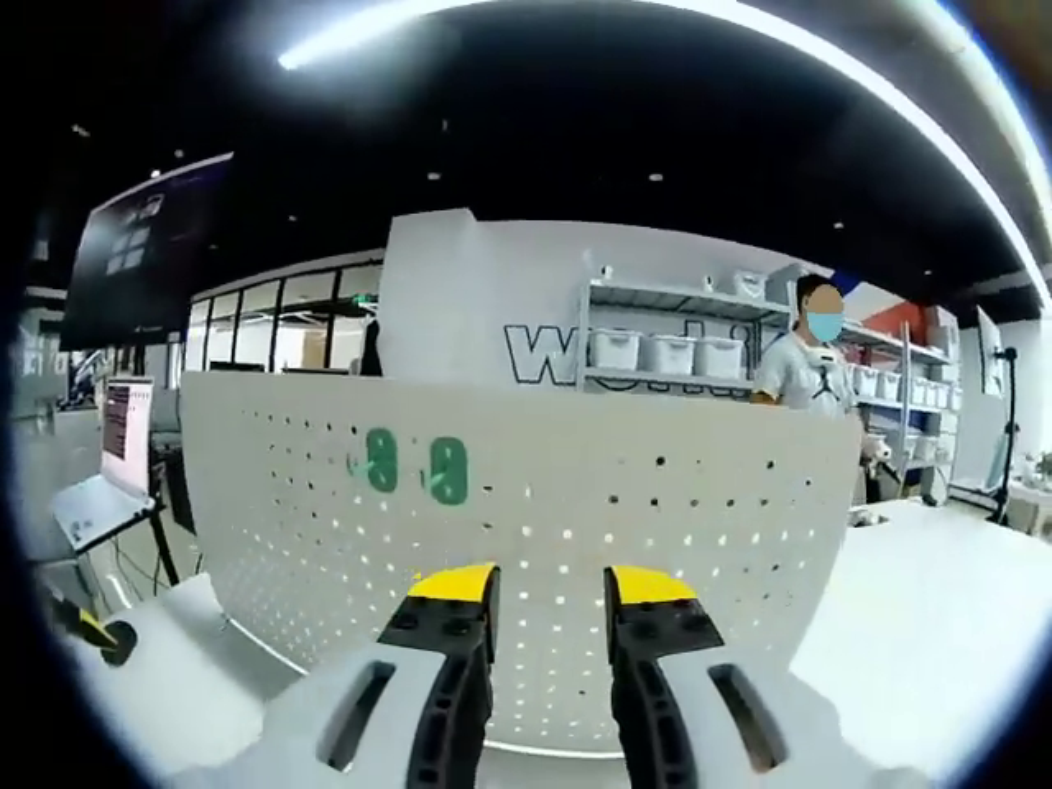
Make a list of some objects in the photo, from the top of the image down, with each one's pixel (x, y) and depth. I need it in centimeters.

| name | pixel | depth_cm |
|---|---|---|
| white storage bin | [748, 285] | 211.8 |
| metal shelf | [671, 299] | 221.9 |
| white storage bin | [612, 349] | 206.0 |
| white storage bin | [659, 354] | 207.4 |
| white storage bin | [714, 357] | 207.0 |
| white perforated board | [318, 502] | 22.6 |

